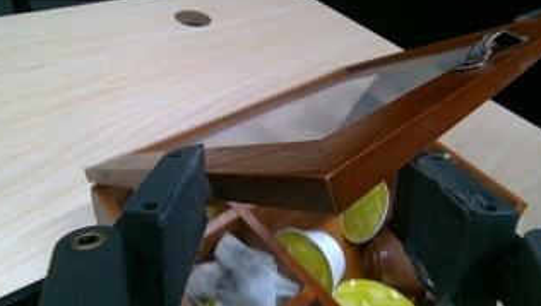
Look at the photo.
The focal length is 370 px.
In terms of distance from the camera, by what margin does the spot at <219, 79> exceed the spot at <168, 134>?
Options: 7.8 cm | 4.3 cm | 2.3 cm | 1.3 cm
-> 7.8 cm
In terms of distance from the camera, by what margin does the spot at <267, 65> exceed the spot at <226, 180>?
Options: 51.8 cm | 35.9 cm
-> 35.9 cm
In terms of distance from the camera, by what margin does the spot at <0, 0> exceed the spot at <93, 40>?
Options: 81.1 cm | 114.0 cm | 57.8 cm
-> 114.0 cm
Give the depth of the spot at <469, 151> relative to the camera.
Options: 41.7 cm | 26.4 cm
-> 41.7 cm
Using depth, how far is the spot at <469, 151> from the spot at <226, 180>?
Options: 15.5 cm | 24.7 cm | 9.7 cm | 39.3 cm
-> 39.3 cm
